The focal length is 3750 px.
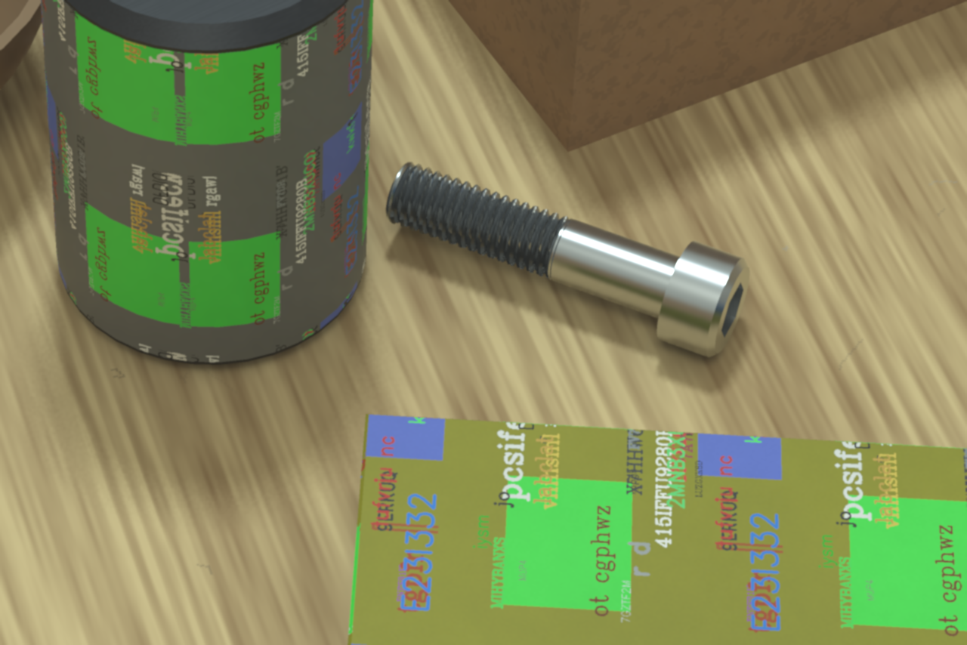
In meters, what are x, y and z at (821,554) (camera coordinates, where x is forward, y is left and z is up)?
(0.815, -0.073, -0.051)

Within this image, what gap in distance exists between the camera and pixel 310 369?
34.64 inches

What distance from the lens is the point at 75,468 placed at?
2.812 ft

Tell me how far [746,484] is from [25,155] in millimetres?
210

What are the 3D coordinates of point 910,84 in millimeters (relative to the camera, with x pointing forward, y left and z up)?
(952, -109, 60)

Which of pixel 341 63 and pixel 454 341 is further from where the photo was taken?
pixel 454 341

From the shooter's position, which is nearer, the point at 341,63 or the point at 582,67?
the point at 341,63

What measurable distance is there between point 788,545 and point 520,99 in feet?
0.571

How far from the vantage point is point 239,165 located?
0.826m

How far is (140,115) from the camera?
81.6cm

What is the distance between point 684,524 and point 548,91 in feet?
0.499

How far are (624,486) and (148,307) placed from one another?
121 millimetres

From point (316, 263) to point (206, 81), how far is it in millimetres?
73

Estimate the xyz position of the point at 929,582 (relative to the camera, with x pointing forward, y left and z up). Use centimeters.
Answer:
(81.1, -9.7, -5.6)

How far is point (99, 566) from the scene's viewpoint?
83.8cm

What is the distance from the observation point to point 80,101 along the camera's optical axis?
826mm

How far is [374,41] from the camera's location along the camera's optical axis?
3.132 ft

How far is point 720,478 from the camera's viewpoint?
2.717ft

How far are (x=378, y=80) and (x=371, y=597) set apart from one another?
0.613 feet

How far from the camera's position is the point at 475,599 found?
803mm

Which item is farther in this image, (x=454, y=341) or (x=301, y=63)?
(x=454, y=341)
